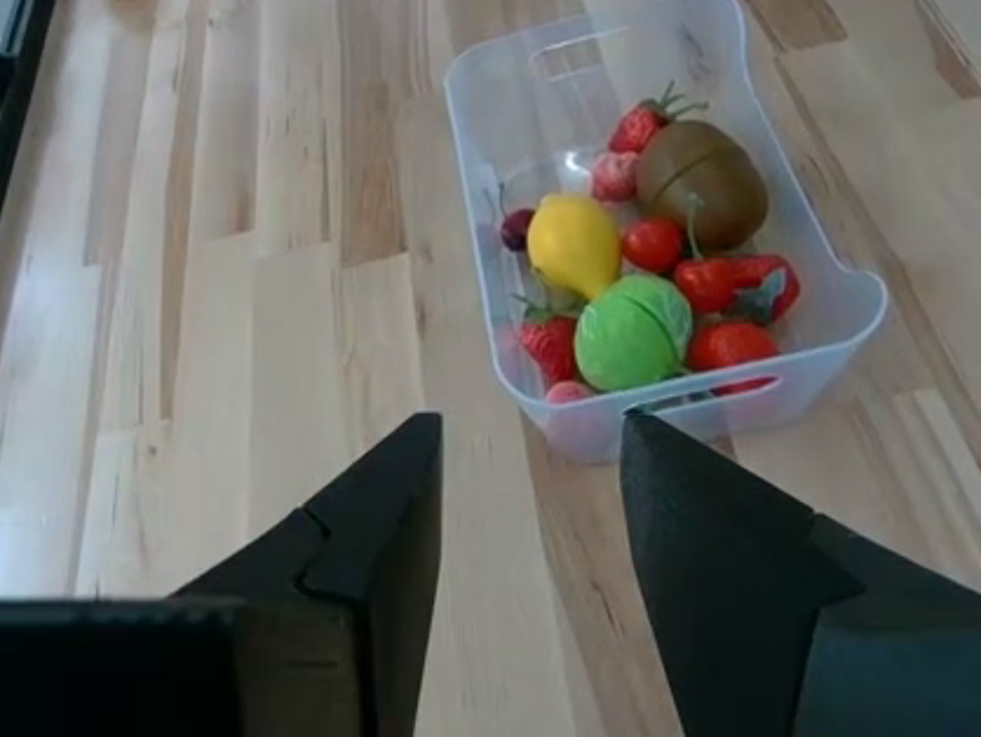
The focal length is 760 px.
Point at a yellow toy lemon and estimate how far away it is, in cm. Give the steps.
Location: (573, 231)
Edges: (559, 288), (593, 200)
Apparent size = √((593 - 559)² + (288 - 200)²) = 94 px
Physical size ≈ 4.4 cm
Depth = focal length × physical size / apparent size = 760 × 4.4 / 94 = 35.6 cm
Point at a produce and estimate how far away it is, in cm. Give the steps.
Location: (637, 318)
Edges: (578, 333), (688, 333)
Apparent size = 688 - 578 = 110 px
Physical size ≈ 4.4 cm
Depth = focal length × physical size / apparent size = 760 × 4.4 / 110 = 30.4 cm
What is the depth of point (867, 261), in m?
0.349
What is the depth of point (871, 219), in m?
0.358
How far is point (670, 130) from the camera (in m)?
0.352
